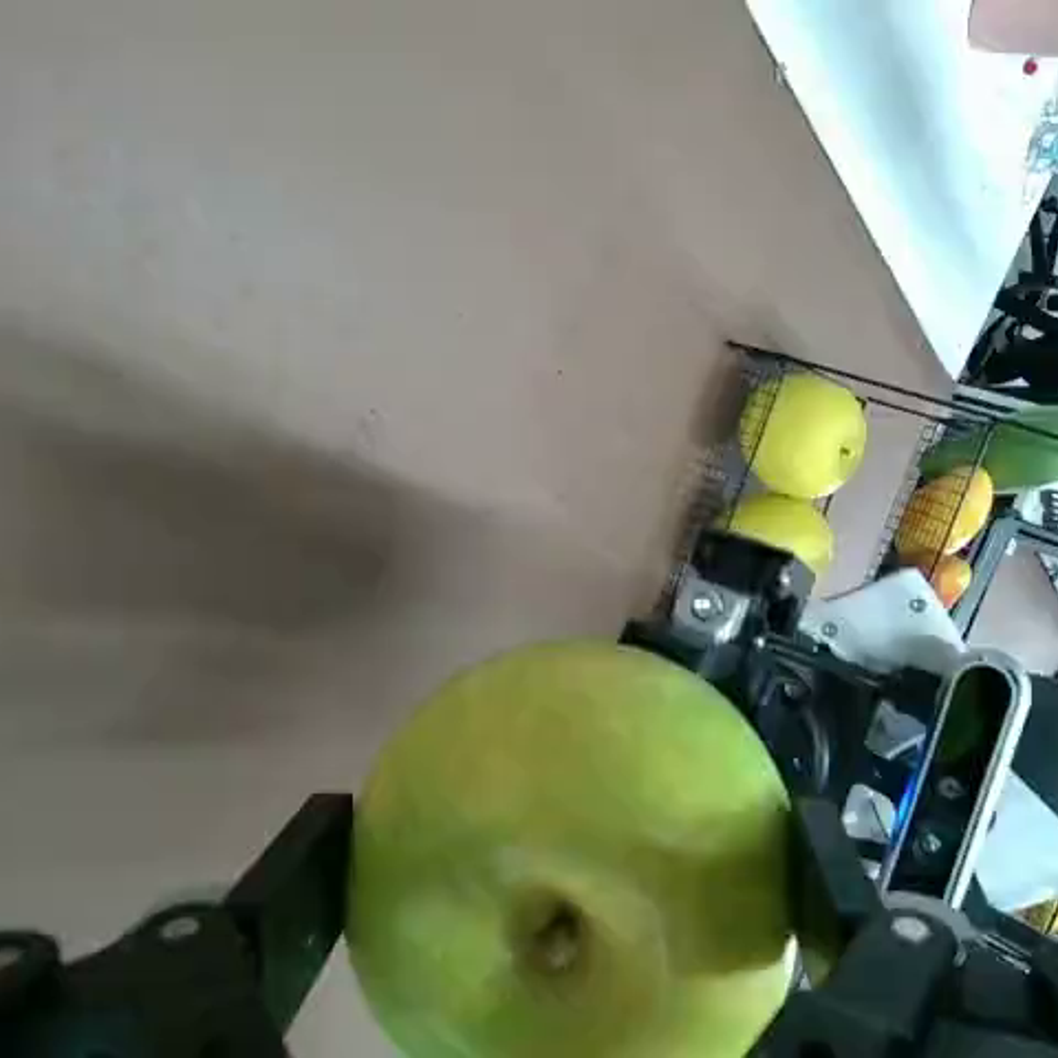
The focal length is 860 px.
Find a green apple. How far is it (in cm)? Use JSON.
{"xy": [565, 891], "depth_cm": 12.4}
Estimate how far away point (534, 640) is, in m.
0.696
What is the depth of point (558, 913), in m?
0.127
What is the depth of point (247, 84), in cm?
39.2
